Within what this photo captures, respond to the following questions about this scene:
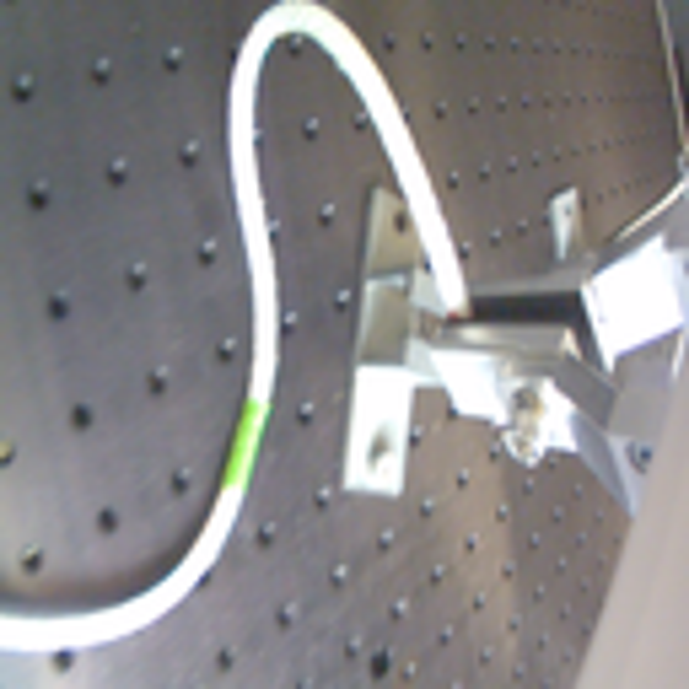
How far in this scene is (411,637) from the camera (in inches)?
9.01

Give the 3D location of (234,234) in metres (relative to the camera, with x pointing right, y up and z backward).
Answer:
(-0.035, 0.027, -0.183)

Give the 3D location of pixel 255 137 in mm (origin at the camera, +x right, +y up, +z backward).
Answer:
(-29, 54, -190)

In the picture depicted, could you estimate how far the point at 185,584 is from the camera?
16.1 cm

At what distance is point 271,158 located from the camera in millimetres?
192

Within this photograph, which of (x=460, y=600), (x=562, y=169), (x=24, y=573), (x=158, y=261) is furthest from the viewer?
(x=562, y=169)

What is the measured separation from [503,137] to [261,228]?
15.6 centimetres

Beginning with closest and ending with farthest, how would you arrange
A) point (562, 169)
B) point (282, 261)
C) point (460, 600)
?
point (282, 261)
point (460, 600)
point (562, 169)

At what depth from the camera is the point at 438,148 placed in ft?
0.80

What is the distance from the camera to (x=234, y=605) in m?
0.18

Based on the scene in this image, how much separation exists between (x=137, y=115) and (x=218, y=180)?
0.102ft

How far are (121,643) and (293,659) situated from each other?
6.5 centimetres

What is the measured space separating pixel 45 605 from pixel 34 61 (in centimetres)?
11.9

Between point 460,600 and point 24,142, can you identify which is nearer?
point 24,142

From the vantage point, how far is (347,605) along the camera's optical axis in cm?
20.8

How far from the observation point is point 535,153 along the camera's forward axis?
29.6 cm

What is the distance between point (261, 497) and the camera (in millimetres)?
187

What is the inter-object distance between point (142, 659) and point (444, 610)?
5.40 inches

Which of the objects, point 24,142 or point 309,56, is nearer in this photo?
point 24,142

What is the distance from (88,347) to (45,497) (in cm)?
3.5

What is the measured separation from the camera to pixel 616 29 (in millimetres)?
380

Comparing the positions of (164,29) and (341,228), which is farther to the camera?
(341,228)

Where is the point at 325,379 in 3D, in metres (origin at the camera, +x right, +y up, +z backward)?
(-0.005, -0.010, -0.205)
